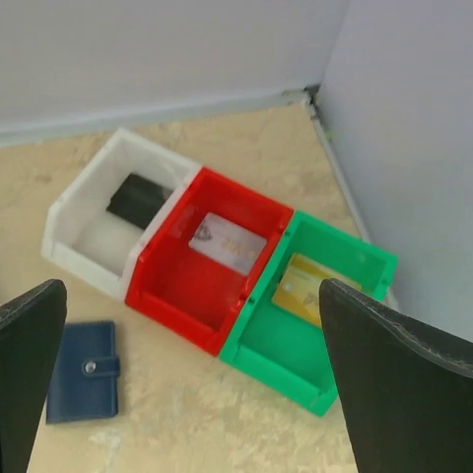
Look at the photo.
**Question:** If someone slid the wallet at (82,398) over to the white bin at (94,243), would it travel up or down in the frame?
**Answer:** up

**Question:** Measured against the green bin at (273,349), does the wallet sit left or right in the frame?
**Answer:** left

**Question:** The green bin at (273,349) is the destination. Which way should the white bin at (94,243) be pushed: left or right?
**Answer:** right

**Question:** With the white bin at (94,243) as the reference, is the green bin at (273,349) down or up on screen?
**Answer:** down

